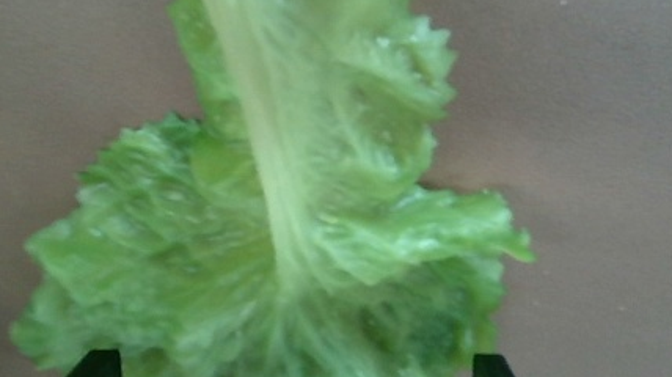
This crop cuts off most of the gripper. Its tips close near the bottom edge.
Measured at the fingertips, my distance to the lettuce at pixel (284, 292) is 1.6 in.
